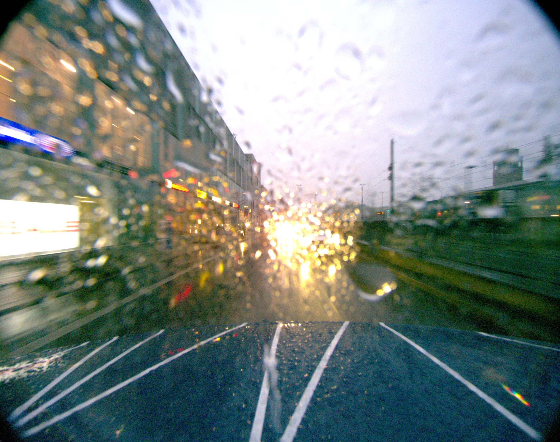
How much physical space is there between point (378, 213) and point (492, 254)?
45.5m

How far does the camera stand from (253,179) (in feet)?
183

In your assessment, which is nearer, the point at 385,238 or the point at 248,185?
the point at 385,238

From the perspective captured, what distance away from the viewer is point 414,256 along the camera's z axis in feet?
17.8

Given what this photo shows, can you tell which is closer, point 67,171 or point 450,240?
point 67,171

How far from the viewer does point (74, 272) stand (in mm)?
5282

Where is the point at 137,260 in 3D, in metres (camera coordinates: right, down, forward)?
(-6.61, 1.70, 9.02)

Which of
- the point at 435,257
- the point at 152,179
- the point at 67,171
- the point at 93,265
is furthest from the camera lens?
the point at 152,179

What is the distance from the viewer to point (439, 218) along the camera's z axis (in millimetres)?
15323

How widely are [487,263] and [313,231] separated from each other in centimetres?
795

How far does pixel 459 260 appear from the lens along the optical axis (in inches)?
407

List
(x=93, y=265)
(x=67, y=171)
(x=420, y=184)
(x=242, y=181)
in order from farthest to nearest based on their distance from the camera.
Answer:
(x=242, y=181) → (x=420, y=184) → (x=93, y=265) → (x=67, y=171)

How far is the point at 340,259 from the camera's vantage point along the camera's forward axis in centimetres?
863

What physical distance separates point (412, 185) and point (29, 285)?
2048 centimetres

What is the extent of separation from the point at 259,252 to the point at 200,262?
3.36 m

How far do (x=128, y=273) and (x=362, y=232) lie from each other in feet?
30.9

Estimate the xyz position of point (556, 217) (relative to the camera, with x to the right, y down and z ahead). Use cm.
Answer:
(1200, -24, 857)

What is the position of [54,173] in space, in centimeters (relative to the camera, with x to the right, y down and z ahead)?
(-617, -135, 536)

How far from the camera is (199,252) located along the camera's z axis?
1166 cm

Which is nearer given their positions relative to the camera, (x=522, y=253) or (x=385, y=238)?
(x=385, y=238)

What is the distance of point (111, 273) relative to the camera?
628 centimetres

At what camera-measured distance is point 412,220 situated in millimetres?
18223

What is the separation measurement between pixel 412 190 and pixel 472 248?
7530 mm
